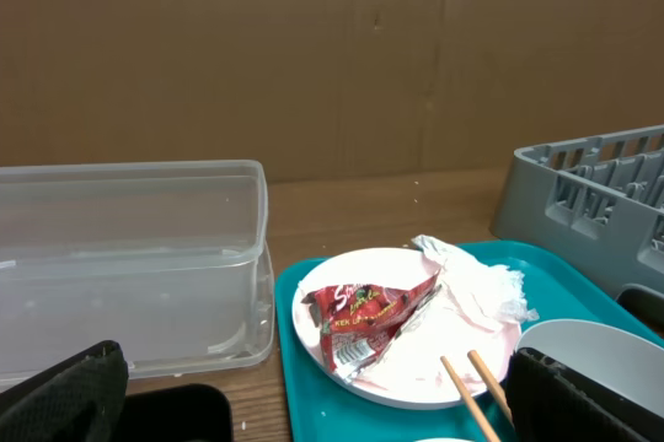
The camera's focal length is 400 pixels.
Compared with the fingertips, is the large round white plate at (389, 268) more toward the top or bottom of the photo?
The large round white plate at (389, 268) is nearer the top of the photo than the fingertips.
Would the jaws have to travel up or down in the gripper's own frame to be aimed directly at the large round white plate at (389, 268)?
In the tool frame, pointing straight at the large round white plate at (389, 268) requires the gripper to move down.
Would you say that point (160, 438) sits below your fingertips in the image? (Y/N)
Y.
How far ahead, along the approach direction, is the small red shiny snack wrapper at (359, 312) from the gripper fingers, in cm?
It's 15.0cm.
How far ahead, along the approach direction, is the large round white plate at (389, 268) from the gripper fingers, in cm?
It's 26.7cm.
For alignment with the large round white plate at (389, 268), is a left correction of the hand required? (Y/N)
N
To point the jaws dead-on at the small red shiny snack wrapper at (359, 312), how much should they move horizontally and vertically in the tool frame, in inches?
The gripper should go 1.1in to the right and 4.2in down.
